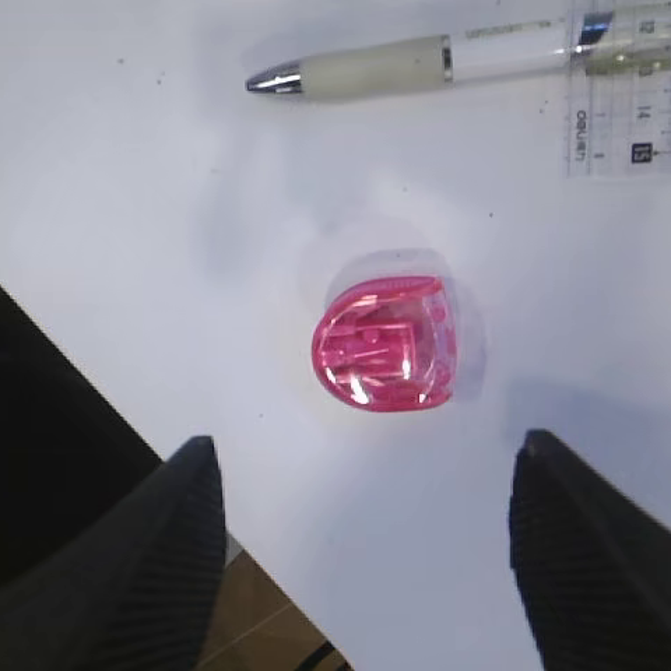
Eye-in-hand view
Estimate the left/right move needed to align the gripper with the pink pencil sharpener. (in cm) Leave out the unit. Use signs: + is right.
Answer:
+0.7
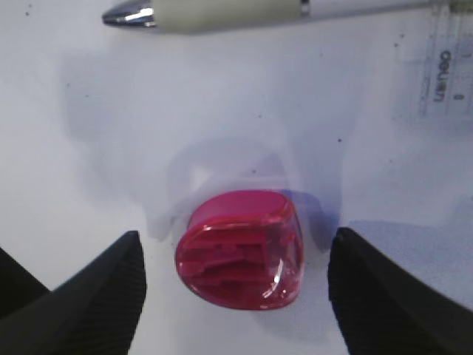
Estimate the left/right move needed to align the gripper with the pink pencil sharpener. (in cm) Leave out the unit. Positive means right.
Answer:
+0.2
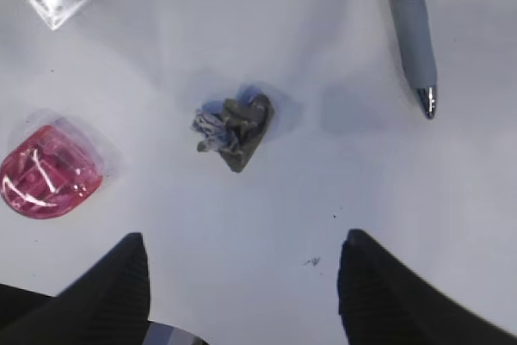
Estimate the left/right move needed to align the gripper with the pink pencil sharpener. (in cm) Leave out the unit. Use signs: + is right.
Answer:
-8.3
